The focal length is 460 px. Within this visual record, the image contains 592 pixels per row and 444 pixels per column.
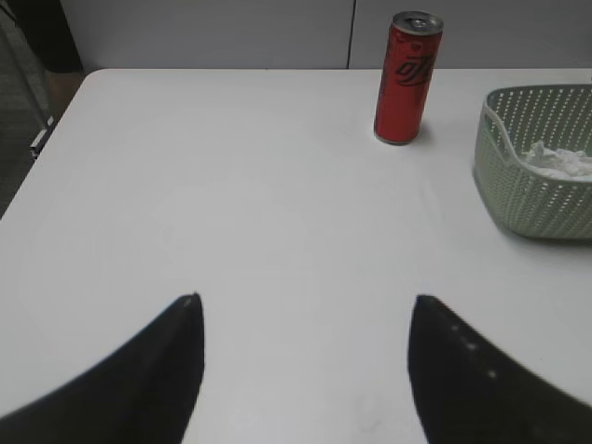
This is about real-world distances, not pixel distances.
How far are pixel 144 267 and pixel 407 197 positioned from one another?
0.27 m

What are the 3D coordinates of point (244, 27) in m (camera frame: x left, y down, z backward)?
(0.075, -0.287, -0.669)

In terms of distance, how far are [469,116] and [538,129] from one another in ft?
0.30

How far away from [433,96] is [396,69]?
0.13 metres

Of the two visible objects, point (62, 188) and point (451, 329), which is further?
point (62, 188)

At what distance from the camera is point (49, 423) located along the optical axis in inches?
2.59

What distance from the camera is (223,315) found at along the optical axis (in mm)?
388

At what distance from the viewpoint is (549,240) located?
0.44 meters

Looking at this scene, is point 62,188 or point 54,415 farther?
point 62,188

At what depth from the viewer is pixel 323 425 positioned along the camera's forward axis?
0.33 meters

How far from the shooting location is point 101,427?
0.215 ft

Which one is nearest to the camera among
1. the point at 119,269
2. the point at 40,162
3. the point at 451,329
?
the point at 451,329

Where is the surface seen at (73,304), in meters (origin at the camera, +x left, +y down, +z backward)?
(0.189, 0.070, -0.396)

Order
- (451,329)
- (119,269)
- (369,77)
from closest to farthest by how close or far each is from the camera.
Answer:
(451,329), (119,269), (369,77)

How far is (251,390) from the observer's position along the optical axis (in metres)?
0.35

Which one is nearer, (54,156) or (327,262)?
(327,262)

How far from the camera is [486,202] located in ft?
1.57

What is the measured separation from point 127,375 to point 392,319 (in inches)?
12.89

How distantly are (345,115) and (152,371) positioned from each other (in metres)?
0.54

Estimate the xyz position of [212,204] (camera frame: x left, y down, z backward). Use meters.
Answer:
(0.087, -0.019, -0.476)

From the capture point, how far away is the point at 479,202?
0.48 m

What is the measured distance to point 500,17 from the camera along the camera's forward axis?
678 millimetres

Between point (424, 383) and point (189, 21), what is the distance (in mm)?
669
